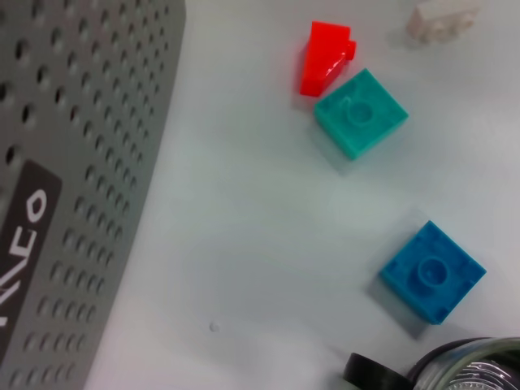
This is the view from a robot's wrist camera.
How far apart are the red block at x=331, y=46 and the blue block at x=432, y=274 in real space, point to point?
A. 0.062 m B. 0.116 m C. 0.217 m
B.
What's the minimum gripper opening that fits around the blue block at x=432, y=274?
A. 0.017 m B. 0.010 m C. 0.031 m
C.
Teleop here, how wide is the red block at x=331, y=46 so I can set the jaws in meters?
0.020 m
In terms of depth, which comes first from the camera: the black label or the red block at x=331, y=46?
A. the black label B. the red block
A.
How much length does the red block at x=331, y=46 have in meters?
0.032 m
